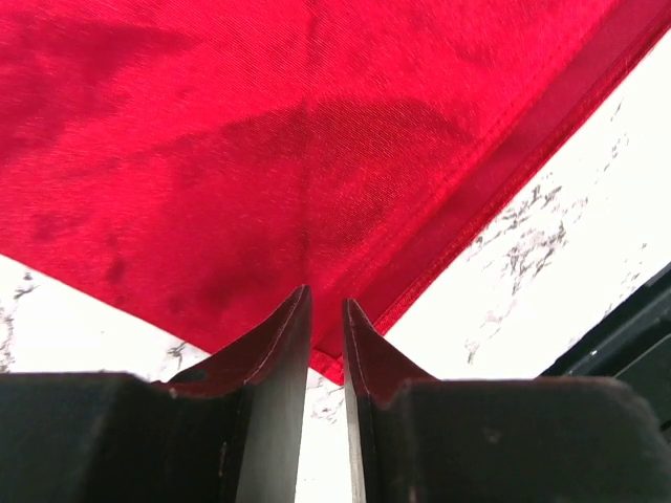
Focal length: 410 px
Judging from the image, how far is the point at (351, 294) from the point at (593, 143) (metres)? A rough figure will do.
Around 0.11 m

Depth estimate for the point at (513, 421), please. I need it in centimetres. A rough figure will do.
Around 3 cm

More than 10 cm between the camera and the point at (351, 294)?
Yes

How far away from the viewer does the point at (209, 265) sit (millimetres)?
Around 166 mm

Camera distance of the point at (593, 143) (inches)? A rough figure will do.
Around 6 in

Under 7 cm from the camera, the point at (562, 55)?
No

